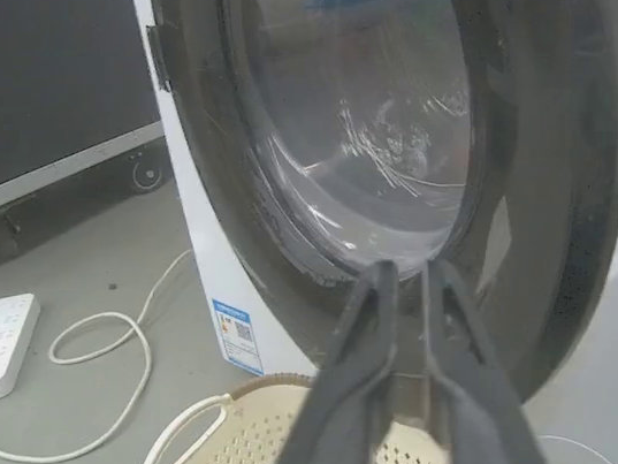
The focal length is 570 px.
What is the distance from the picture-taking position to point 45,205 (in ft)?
4.988

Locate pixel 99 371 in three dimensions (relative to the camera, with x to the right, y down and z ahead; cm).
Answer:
(-31.9, 21.5, 91.6)

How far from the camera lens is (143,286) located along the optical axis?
1120mm

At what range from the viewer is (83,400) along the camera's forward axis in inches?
34.05

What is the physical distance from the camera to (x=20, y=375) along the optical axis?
0.936 metres

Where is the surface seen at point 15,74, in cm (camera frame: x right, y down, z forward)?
(-54.5, -29.6, 114.3)

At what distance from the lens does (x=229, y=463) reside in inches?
24.19

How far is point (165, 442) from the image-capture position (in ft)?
1.788

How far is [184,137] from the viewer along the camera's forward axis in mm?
651

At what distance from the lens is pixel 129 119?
1371 mm

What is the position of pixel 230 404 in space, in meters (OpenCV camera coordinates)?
(-0.081, 0.182, 0.606)

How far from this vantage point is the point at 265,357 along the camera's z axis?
2.517 ft
